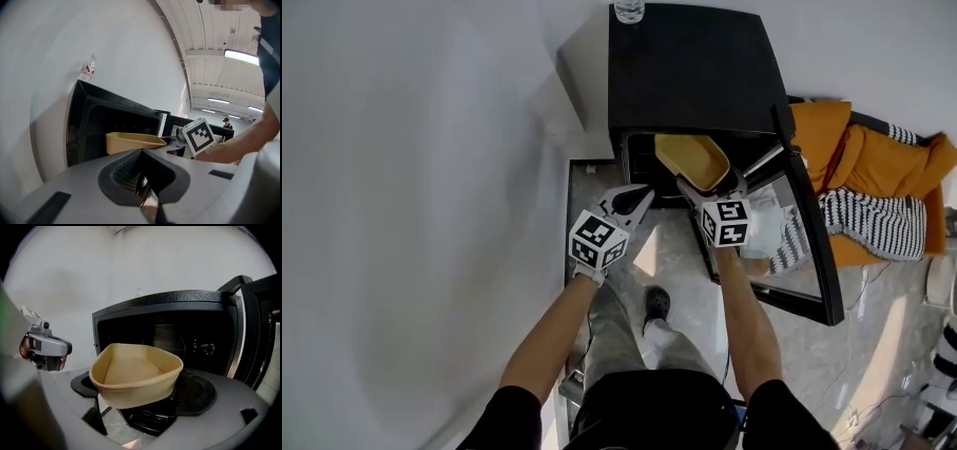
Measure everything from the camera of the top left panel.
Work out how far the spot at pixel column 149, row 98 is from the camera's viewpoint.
approximately 90.9 centimetres
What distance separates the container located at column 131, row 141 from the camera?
approximately 17.3 centimetres
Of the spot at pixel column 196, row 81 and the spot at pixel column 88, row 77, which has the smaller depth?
the spot at pixel column 88, row 77
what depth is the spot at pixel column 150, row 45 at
approximately 73.6 centimetres
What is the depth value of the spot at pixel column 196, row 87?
approximately 313.8 centimetres
